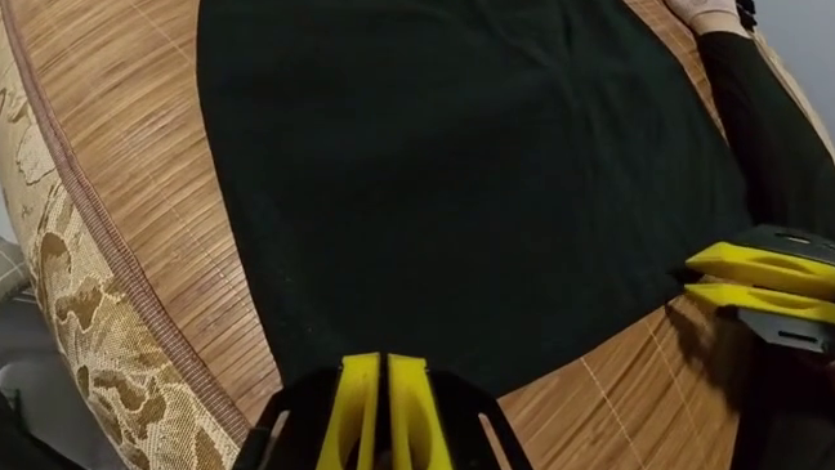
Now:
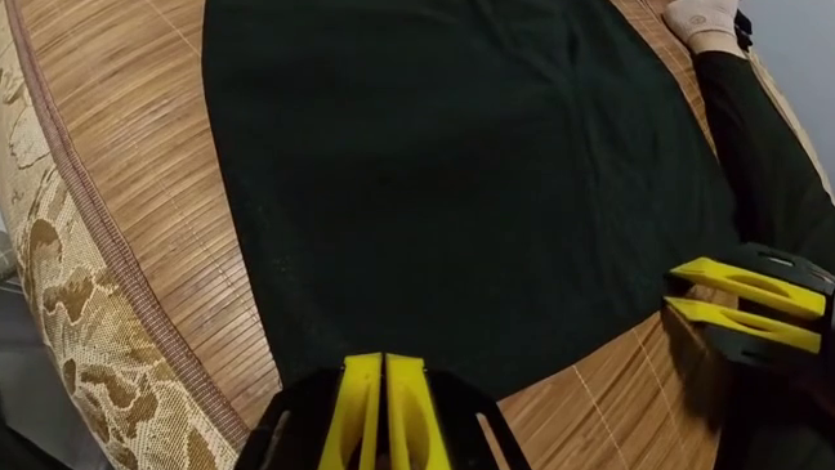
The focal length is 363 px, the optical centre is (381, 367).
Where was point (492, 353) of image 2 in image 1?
[496, 347]
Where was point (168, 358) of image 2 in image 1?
[174, 361]
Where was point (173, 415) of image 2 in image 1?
[181, 416]
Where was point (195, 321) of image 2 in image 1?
[199, 324]
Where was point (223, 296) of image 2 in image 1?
[226, 299]
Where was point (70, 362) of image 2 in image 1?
[83, 368]
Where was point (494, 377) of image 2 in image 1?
[497, 372]
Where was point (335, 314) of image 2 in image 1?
[335, 313]
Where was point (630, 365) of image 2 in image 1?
[641, 355]
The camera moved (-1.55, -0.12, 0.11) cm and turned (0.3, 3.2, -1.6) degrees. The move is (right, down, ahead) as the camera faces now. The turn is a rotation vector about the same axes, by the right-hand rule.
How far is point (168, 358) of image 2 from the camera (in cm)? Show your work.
In image 1: (174, 361)
Lens distortion: too large to triangulate
Estimated depth: about 26.0 cm
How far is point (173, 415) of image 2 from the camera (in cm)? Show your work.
In image 1: (181, 416)
Lens distortion: too large to triangulate
Estimated depth: about 26.3 cm
